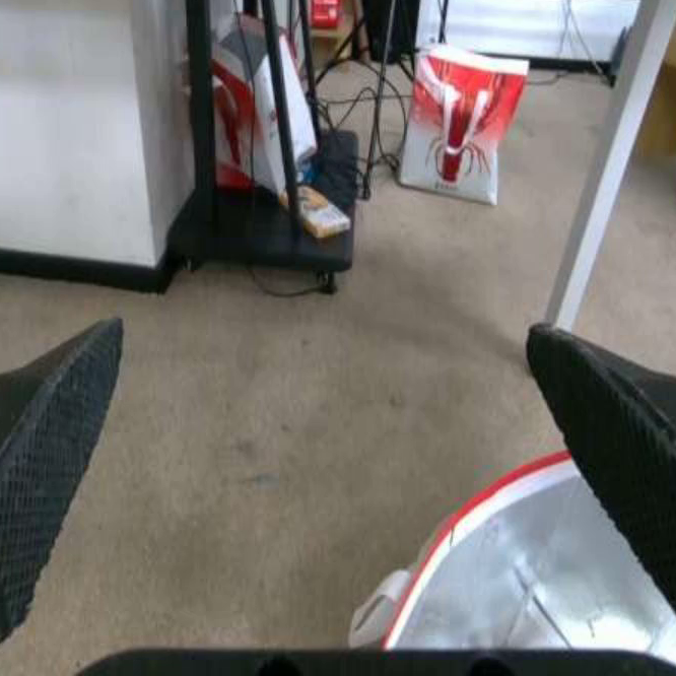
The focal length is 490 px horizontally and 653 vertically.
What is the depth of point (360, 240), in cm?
127.5
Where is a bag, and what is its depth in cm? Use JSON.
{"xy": [467, 93], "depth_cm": 134.1}
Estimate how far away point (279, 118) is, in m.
1.003
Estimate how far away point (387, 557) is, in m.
0.662
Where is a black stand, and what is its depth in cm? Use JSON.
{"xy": [219, 225], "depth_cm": 113.1}
